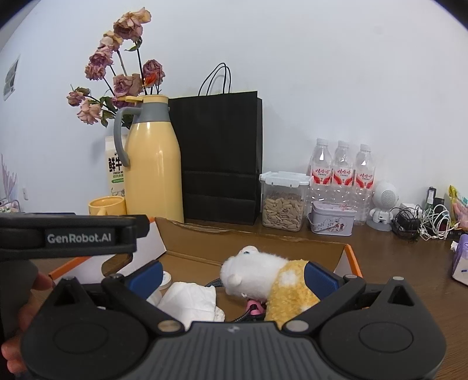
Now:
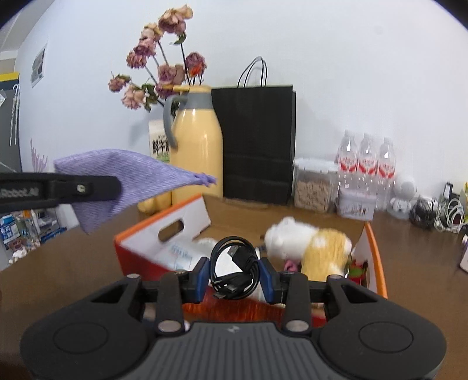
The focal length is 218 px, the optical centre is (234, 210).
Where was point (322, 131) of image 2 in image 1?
[291, 140]
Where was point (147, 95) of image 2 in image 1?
[104, 108]
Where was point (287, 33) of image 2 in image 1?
[254, 37]
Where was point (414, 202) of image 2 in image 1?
[395, 211]
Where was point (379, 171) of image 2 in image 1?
[356, 181]
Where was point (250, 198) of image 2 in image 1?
[214, 218]
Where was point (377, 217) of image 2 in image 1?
[356, 231]
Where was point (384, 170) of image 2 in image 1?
[362, 179]
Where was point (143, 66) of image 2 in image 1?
[102, 77]
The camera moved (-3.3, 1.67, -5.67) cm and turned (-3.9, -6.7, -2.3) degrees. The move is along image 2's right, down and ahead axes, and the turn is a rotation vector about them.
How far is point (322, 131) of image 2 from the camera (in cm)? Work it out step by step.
Match in image 1: (291, 140)
Lens distortion: too large to triangulate
Estimated depth ≈ 59.8 cm
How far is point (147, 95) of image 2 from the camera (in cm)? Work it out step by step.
Match in image 1: (104, 108)
Lens distortion: too large to triangulate
Estimated depth ≈ 59.2 cm
